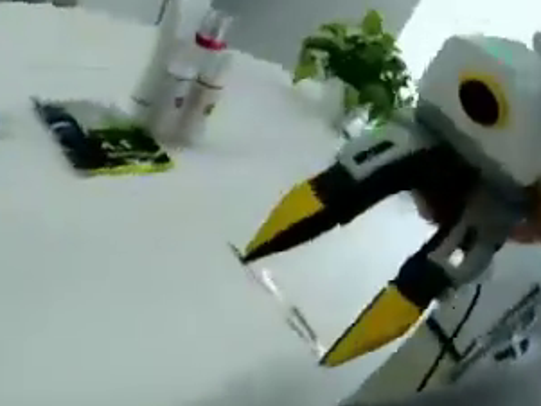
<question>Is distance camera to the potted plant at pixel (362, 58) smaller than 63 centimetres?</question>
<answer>nope</answer>
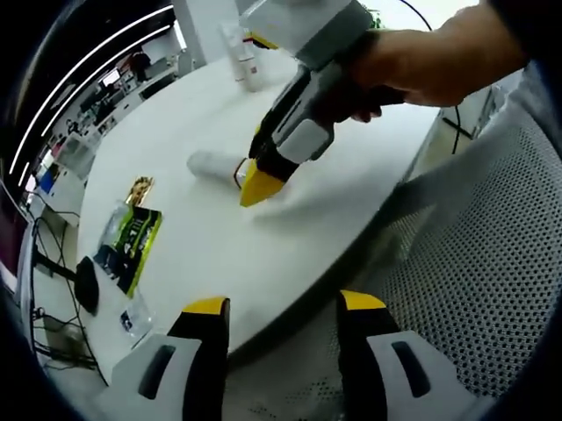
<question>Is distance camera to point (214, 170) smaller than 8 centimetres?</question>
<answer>nope</answer>
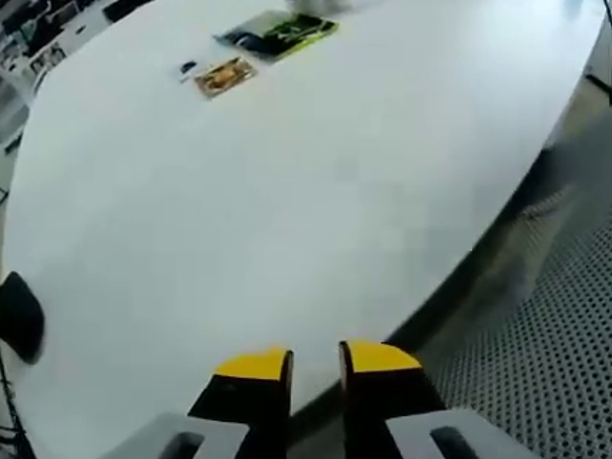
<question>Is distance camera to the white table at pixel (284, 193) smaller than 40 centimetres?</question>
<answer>yep</answer>
